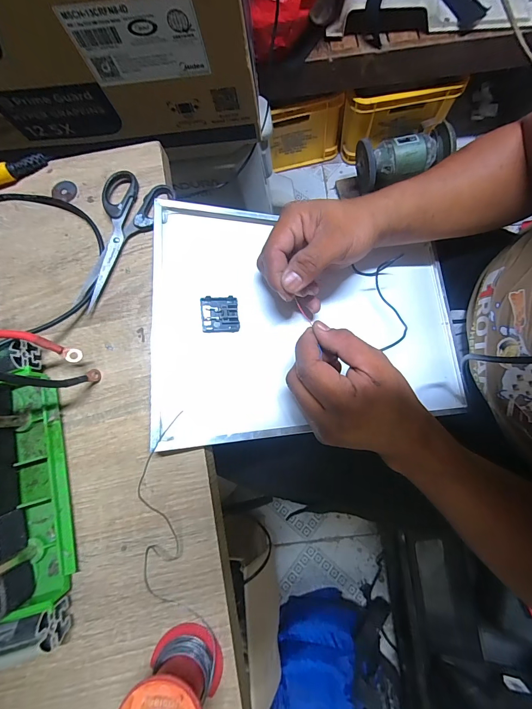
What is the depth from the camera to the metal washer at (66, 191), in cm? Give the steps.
Edges: (51, 191), (78, 191)
Actual span across the line of sight ≈ 2.8 cm
Apparent span = 78 - 51 = 27 px
Focal length ≈ 330 px
Depth = focal length × actual span / apparent span = 330 × 2.8 / 27 = 34.2 cm
